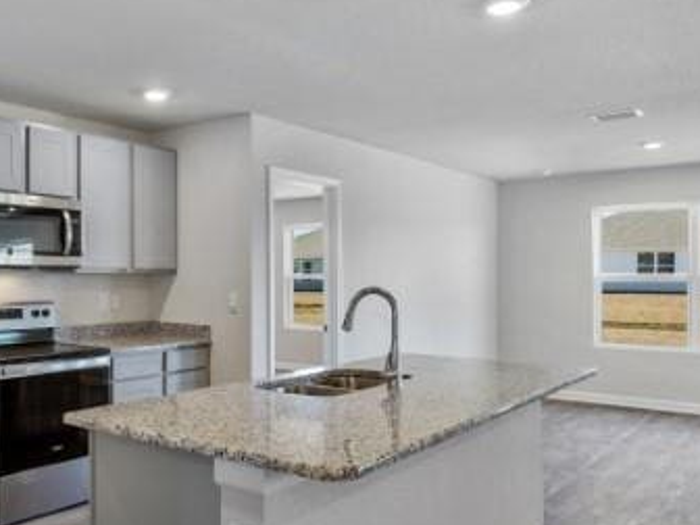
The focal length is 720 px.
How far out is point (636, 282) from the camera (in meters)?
7.78

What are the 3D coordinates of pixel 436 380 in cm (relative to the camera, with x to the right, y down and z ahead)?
(33, 48, 296)

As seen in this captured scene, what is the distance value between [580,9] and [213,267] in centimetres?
265

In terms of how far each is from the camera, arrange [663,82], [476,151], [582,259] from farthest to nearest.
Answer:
[582,259] → [476,151] → [663,82]

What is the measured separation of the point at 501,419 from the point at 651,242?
5.21 meters

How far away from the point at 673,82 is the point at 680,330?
4.09 meters

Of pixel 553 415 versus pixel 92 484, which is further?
pixel 553 415

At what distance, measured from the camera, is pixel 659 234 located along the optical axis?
7694mm

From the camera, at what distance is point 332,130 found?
5251 millimetres

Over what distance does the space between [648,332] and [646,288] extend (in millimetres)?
446

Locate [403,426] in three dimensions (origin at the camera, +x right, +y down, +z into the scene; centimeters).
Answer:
(14, 47, 208)

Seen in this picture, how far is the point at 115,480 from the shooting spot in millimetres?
2062

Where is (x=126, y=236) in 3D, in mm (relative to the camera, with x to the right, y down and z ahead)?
(-1462, -172, 4520)

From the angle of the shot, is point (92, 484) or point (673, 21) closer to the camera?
point (92, 484)

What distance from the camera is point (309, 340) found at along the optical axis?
28.9ft

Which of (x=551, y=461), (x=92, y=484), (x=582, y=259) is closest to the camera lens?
(x=92, y=484)

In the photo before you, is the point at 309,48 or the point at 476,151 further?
the point at 476,151

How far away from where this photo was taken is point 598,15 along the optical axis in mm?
3183

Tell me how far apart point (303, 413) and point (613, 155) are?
531 cm

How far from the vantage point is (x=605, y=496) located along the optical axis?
14.8 feet

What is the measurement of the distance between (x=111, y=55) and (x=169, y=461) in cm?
218

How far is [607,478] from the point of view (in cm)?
492

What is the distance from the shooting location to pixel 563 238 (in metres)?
8.02
